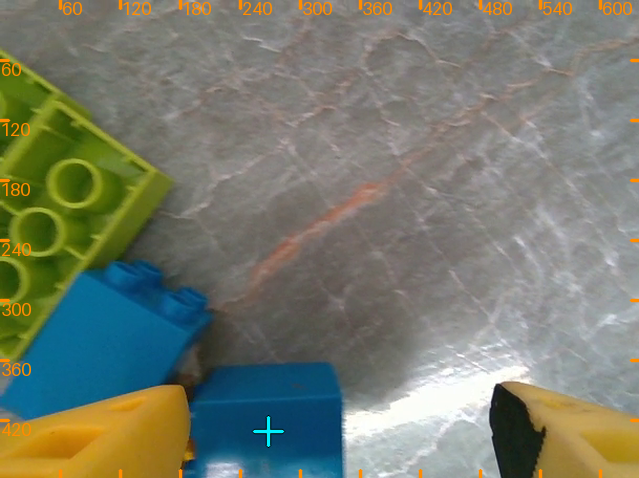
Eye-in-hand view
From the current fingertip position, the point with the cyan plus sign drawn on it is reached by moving 1.7 cm to the left, 1.5 cm down and 0.6 cm forward.
